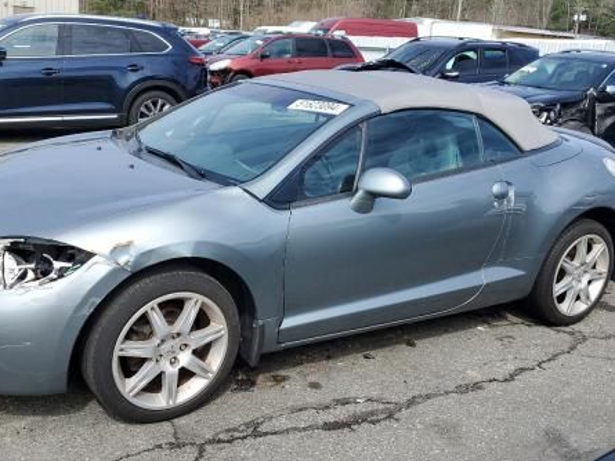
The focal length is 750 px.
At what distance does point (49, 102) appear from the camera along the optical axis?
372 inches

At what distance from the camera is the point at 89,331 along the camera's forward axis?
10.0ft

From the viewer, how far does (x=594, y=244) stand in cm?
486

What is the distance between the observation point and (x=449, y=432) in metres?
3.49

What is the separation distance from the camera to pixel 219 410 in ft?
11.4

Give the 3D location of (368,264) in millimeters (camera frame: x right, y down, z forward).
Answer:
(297, 167, 3724)

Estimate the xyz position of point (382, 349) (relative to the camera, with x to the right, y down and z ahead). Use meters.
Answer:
(0.42, 0.67, 4.28)

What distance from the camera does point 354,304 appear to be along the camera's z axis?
12.3ft

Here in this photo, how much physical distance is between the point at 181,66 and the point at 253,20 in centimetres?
5754

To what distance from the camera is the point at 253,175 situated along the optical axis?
11.7ft

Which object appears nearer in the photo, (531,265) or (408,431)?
(408,431)

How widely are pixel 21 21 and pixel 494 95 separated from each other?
7.00 metres

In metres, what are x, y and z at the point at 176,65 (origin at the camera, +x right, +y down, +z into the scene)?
(-1.81, -2.28, 10.32)

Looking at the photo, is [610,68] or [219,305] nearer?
[219,305]

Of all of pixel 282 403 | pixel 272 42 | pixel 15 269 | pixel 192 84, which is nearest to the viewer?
pixel 15 269

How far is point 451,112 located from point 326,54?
13.7 metres

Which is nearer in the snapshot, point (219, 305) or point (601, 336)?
point (219, 305)

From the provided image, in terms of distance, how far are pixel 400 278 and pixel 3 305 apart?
6.38 ft

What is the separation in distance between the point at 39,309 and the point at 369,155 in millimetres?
1772

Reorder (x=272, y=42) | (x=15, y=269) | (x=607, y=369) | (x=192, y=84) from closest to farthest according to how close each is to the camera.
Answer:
(x=15, y=269), (x=607, y=369), (x=192, y=84), (x=272, y=42)

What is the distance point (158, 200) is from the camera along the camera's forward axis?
3.27 meters

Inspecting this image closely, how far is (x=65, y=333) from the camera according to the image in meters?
2.95

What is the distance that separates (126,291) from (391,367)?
164 centimetres
